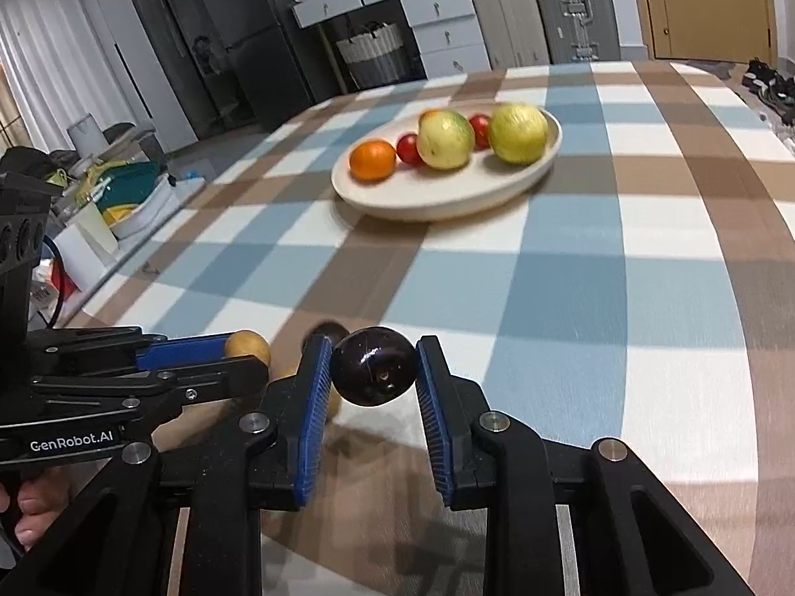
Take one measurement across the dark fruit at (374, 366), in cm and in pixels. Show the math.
Physical span ≈ 2.4 cm
Endpoints: (374, 326), (374, 405)
Span in the image = 405 - 326 = 79 px
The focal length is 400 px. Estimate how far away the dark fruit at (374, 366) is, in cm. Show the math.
Depth = focal length × physical span / span in the image = 400 × 2.4 / 79 = 12.2 cm
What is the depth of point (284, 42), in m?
2.03
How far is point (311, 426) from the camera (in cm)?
8.2
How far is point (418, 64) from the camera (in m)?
1.96
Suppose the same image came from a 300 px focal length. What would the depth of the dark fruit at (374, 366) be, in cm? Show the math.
Depth = focal length × physical span / span in the image = 300 × 2.4 / 79 = 9.1 cm
